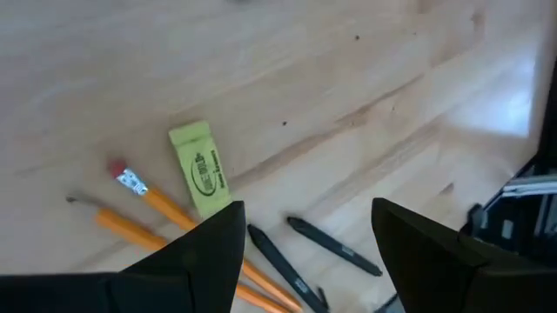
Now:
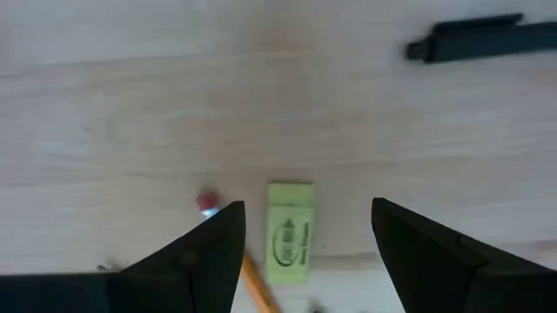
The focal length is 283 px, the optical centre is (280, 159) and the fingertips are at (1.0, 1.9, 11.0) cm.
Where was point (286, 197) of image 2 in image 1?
[188, 136]
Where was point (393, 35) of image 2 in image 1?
out of view
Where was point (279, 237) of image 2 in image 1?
[196, 171]
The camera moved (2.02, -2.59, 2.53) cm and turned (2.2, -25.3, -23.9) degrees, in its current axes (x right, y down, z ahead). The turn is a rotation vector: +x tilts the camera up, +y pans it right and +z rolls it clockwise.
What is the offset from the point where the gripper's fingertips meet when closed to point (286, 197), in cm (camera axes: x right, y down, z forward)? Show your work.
Match in image 1: (188, 136)
Lens distortion: small
Corrected for the turn = (188, 136) rotated by (-2.2, 25.3, 23.9) degrees = (327, 139)
Parallax in y = 139 - 197 = -58 px
Pixels from centre = 139 - 159 = -20 px
Depth = (focal length * move down - pixels from centre * move ahead) / parallax = (283 * (-2.59) - (-20) * 2.53) / (-58) = (-732.97 - (-50.6)) / (-58) = -682.37 / (-58) = 11.8 cm
Right of the camera = (x - centre x) * depth / focal length = (286 - 280) * 11.8 / 283 = 0.3 cm
Down from the camera = (y - centre y) * depth / focal length = (197 - 159) * 11.8 / 283 = 1.6 cm
From the fingertips = (right, down, depth) - fingertips = (0.3, 1.6, 11.8) - (1.0, 1.9, 11.0) = (-0.7, -0.3, 0.8) cm
Is that point where the fingertips would close? maybe
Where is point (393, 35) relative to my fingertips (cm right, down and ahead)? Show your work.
Match in image 1: out of view, so can't triangulate
Depth: about 9.6 cm
Right of the camera = (x - centre x) * depth / focal length = (393 - 280) * 9.6 / 283 = 3.8 cm
Down from the camera = (y - centre y) * depth / focal length = (35 - 159) * 9.6 / 283 = -4.2 cm
From the fingertips = (right, down, depth) - fingertips = (3.8, -4.2, 9.6) - (1.0, 1.9, 11.0) = (2.8, -6.1, -1.4) cm
Is that point where the fingertips would close? no
